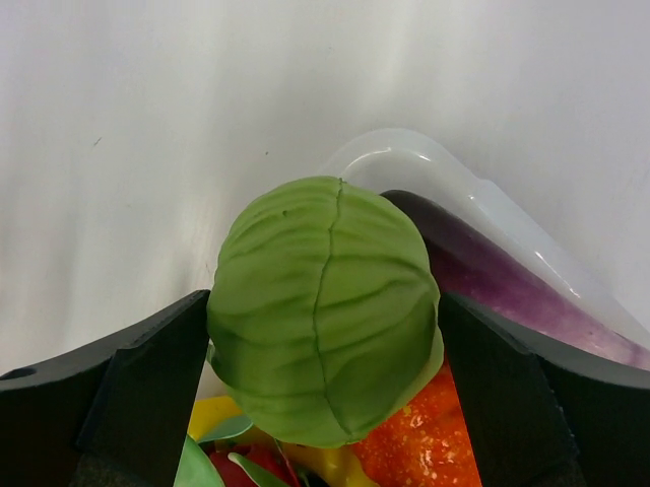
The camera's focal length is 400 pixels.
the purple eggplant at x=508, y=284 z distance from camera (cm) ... 18.3
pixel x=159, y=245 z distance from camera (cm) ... 29.4
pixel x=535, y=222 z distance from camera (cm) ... 29.5
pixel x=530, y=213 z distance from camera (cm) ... 29.4
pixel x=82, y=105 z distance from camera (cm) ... 28.1
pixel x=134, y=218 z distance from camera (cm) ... 29.1
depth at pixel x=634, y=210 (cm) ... 29.6
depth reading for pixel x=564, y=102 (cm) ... 28.7
